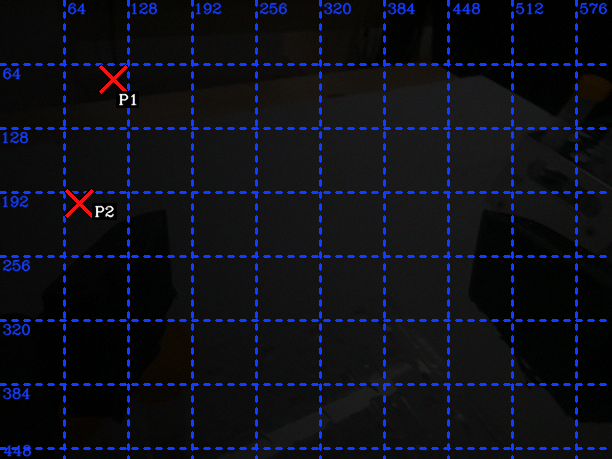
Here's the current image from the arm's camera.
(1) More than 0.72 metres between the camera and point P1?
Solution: Yes
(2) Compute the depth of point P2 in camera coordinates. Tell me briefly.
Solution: That's 0.313 metres.
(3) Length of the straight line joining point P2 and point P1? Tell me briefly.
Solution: approx 1.380 metres
